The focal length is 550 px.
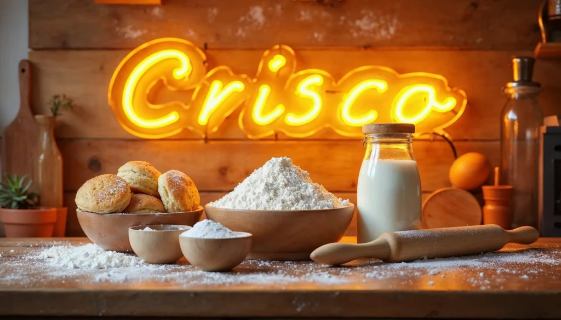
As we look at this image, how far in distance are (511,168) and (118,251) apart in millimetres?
1308

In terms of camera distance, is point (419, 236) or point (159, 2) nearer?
point (419, 236)

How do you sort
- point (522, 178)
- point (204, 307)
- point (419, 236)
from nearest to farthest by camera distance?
point (204, 307)
point (419, 236)
point (522, 178)

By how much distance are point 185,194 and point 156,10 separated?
99 centimetres

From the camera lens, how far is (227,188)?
2025 millimetres

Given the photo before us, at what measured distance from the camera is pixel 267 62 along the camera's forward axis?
6.47ft

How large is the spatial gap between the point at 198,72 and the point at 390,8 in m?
0.73

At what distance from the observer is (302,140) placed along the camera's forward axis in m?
2.00

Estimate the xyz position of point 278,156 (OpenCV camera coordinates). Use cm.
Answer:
(-1, -1, 199)

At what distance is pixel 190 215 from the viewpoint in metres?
1.28

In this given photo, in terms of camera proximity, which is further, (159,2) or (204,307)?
(159,2)

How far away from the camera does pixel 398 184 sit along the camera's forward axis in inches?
49.4

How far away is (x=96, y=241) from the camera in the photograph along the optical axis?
1.27m

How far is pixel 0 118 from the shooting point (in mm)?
2064

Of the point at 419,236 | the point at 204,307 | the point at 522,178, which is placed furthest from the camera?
the point at 522,178

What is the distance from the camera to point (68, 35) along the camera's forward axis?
203 centimetres

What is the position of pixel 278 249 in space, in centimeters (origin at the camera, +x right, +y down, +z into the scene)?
(0, 19, 119)

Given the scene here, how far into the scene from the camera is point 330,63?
6.53 feet

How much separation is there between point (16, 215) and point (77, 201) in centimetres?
72

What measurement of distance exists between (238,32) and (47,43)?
0.70 m

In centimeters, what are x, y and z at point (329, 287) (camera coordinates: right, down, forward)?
(8, 22, 93)

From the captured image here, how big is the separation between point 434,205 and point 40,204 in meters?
1.38

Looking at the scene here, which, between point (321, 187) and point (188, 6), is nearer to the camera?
point (321, 187)
